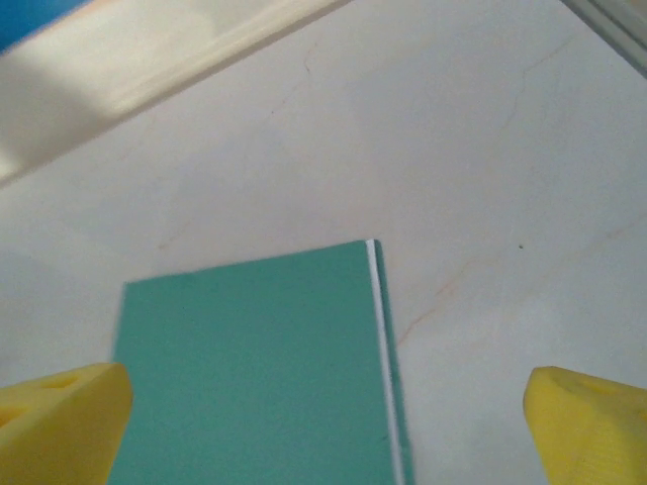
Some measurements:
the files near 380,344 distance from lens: 28 cm
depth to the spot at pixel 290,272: 34 cm
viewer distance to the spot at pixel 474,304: 28 cm
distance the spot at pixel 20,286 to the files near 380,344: 43 cm
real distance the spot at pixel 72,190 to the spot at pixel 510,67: 52 cm
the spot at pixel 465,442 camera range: 24 cm
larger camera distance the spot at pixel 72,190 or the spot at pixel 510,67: The spot at pixel 72,190
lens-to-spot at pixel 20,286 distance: 46 cm
